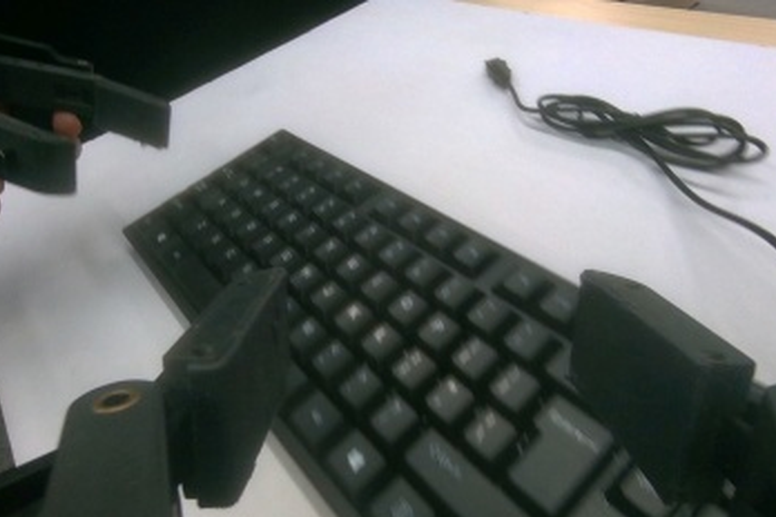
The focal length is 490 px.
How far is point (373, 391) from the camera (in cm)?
18.3
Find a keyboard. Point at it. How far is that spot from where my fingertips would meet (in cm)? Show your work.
Where the fingertips would meet: at (425, 304), depth ~ 11.2 cm
Keyboard: at (442, 435), depth ~ 16.8 cm
Ahead = object depth - fingertip depth = 16.8 - 11.2 = 5.6 cm
Right of the fingertips ~ 1.1 cm
Down from the fingertips ~ 5.0 cm
Distance = sqrt(ahead**2 + right**2 + down**2) = sqrt(5.6**2 + 1.1**2 + 5.0**2) = 7.6 cm
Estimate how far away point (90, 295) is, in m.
0.286
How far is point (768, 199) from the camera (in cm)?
23.8
